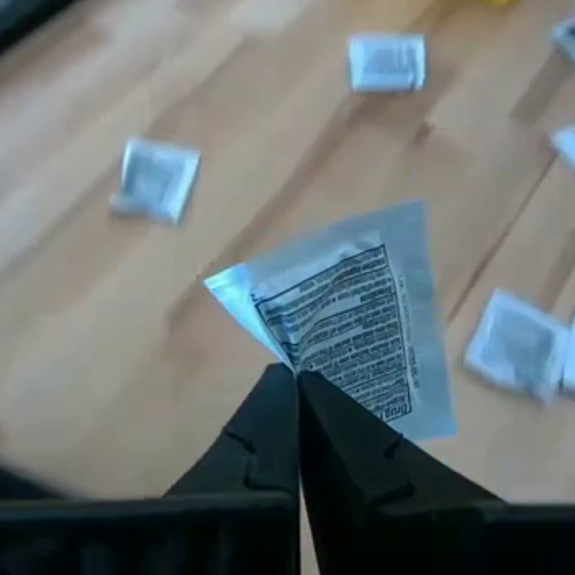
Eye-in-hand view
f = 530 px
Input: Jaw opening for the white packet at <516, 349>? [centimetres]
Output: Approximately 5.0 cm
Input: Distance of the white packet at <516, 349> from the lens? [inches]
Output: Approximately 11.7 in
